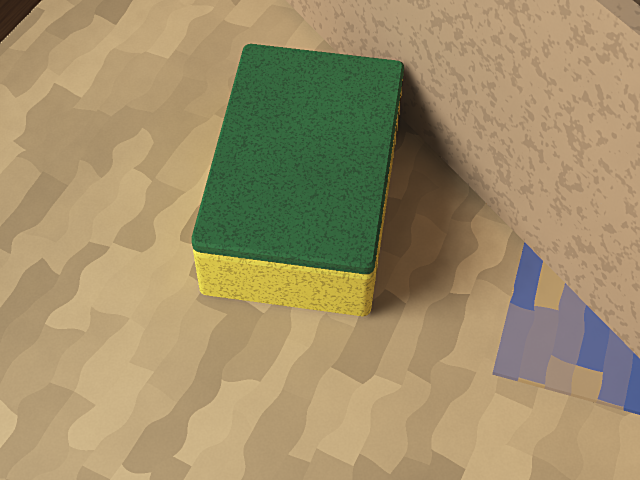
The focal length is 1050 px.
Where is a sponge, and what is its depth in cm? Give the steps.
Pixel: (300, 180)
Edge pixels: (211, 164), (388, 190)
Size in the image = √((388 − 211)² + (190 − 164)²) = 179 px
Actual size ≈ 6.4 cm
Distance = focal length × actual size / size in the image = 1050 × 6.4 / 179 = 37.5 cm
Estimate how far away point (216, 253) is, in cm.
35.6
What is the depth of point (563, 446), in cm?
34.9
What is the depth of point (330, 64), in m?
0.401
